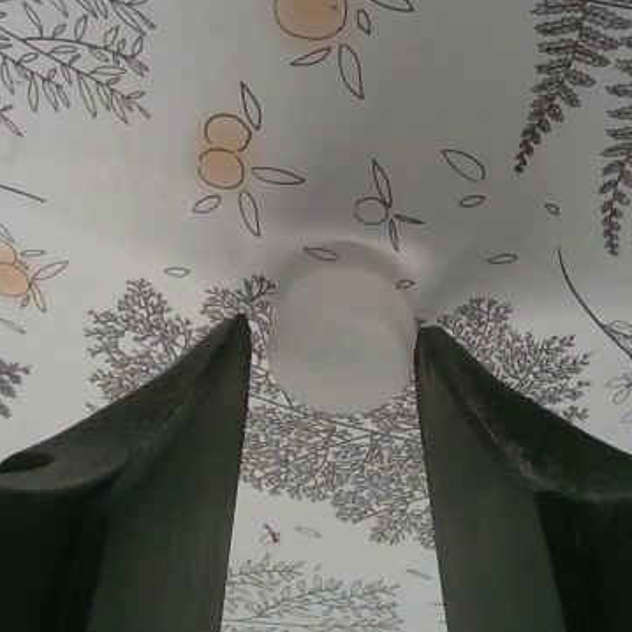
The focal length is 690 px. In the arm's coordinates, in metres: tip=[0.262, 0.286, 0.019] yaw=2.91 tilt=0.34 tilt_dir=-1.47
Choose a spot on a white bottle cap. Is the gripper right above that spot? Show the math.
White bottle cap: at (340, 342)
Spot straight below the gripper: (331, 336)
Offset right in the picture ≈ 0.003 m
Offset up in the picture ≈ 0.004 m
Picture right, in the arm's axes = (cos(yaw), sin(yaw)) = (cos(2.91), sin(2.91)) = (-0.973, 0.230)
Picture up, in the arm's axes = (-sin(yaw), cos(yaw)) = (-0.230, -0.973)
Move = offset right × picture right + offset up × picture up = 0.003 × (-0.973, 0.230) + 0.004 × (-0.230, -0.973) = (-0.004, -0.003) m
Target = tip + move = (0.262, 0.286) + (-0.004, -0.003) = (0.258, 0.283) m
Length of the move = √((-0.004)² + (-0.003)²) = 0.005 m
Lined up (within 0.02 m)? 0.005 < 0.02, so yes
